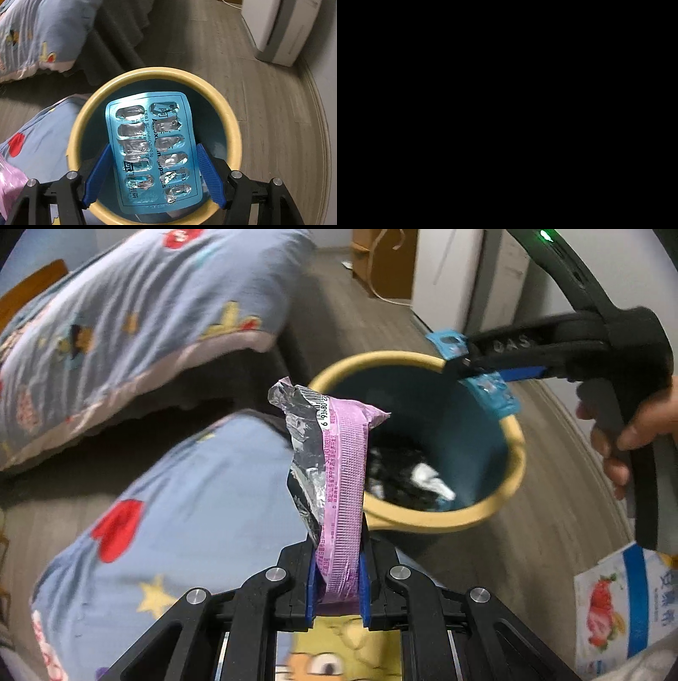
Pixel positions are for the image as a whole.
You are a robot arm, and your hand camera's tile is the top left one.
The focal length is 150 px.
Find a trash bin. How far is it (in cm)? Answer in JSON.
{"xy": [236, 129], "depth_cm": 17.8}
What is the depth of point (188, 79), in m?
0.23
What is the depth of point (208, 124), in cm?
25.1
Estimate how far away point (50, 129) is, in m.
0.27
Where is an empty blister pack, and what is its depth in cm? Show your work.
Position in the image: (152, 156)
Edge pixels: (113, 159), (196, 146)
Span in the image = √((196 - 113)² + (159 - 146)²) = 84 px
True span ≈ 6.3 cm
Depth = focal length × true span / span in the image = 150 × 6.3 / 84 = 11.2 cm
